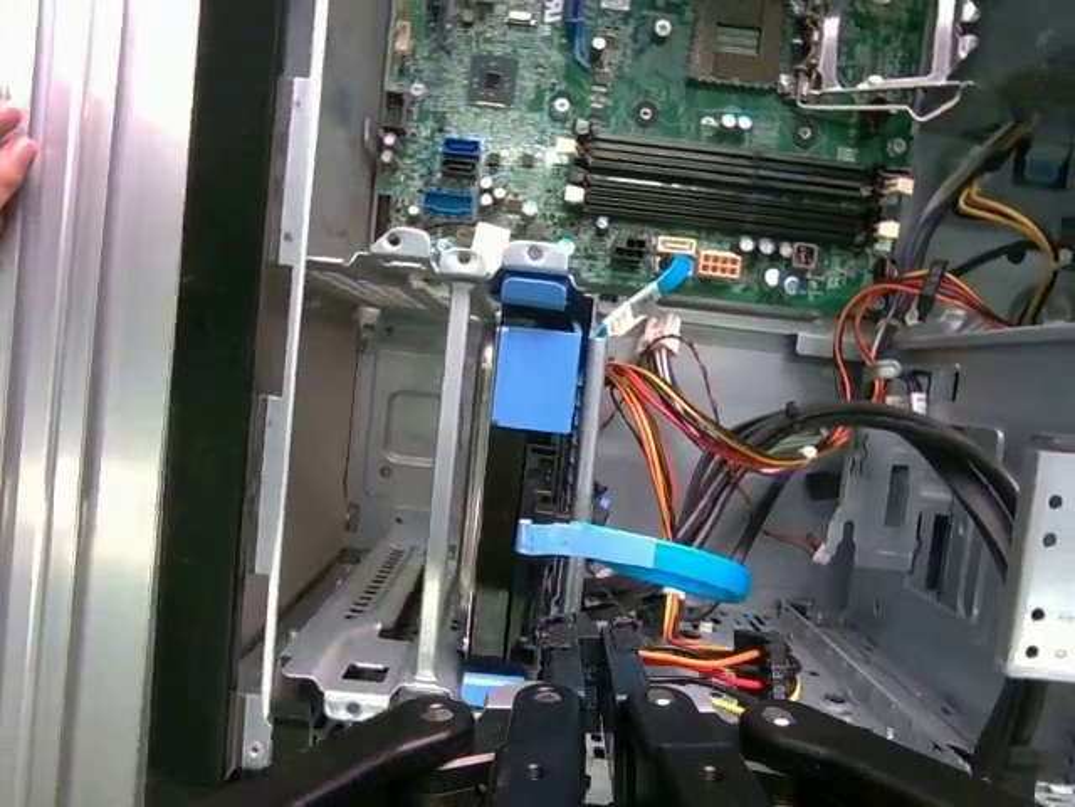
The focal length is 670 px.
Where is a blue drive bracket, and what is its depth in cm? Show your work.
Location: (689, 570)
Endpoints: (518, 529), (750, 585)
Span in the image = √((750 - 518)² + (585 - 529)²) = 239 px
Actual span ≈ 6.4 cm
Depth = focal length · actual span / span in the image = 670 · 6.4 / 239 = 17.9 cm
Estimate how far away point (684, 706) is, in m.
0.109
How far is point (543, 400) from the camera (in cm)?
17.4
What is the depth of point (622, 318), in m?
0.262
